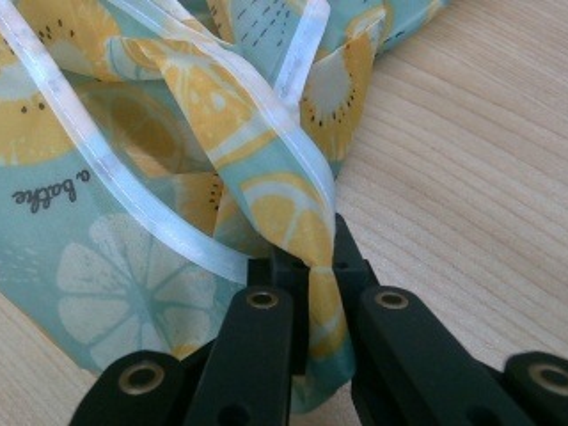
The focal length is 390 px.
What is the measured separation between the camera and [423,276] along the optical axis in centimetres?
12.0

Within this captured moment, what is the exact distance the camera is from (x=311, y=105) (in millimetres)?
103

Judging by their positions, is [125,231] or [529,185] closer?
[125,231]

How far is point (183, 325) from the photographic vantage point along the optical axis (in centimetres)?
9.5

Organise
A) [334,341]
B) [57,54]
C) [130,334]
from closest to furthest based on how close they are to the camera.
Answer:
[334,341]
[130,334]
[57,54]

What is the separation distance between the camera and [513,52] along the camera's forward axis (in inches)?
5.87

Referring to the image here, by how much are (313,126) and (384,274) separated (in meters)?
0.051

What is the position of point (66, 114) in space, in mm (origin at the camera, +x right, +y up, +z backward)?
(-59, 27, -102)

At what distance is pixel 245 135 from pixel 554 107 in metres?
0.123

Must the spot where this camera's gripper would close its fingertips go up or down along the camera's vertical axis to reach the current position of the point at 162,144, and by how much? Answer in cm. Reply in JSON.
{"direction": "up", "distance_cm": 2.8}

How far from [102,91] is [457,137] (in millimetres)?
120

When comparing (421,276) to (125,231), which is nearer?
(125,231)

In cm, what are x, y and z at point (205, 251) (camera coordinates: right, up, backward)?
(-1.9, -0.9, -9.3)

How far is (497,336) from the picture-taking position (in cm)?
11.5

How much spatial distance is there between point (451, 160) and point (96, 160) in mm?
112

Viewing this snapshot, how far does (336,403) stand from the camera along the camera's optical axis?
100mm

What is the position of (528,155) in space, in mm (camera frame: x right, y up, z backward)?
(84, 20, -135)

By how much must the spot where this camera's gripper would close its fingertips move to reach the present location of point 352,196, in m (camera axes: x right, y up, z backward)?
(0.018, 0.012, -0.016)

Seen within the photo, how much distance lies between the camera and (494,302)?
0.387 ft

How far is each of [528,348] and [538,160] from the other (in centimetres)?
6.3

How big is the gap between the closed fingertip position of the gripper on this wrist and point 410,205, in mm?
41

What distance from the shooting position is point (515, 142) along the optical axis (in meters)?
0.136

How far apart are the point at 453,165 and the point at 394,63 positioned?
0.046m

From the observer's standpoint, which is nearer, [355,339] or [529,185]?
[355,339]

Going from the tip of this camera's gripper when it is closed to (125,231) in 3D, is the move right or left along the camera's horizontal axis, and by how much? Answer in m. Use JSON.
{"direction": "left", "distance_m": 0.045}

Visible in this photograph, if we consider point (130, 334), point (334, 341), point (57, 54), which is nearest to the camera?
point (334, 341)

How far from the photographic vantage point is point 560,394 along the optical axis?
2.06 inches
